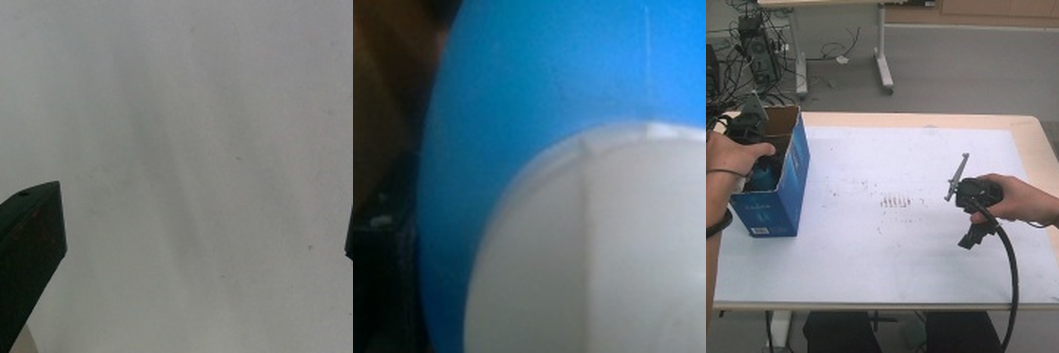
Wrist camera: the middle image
- distance from camera to the white cap at (668, 279): 57 mm
- viewer distance to pixel (370, 12): 117 mm
- depth at pixel (645, 86): 69 mm
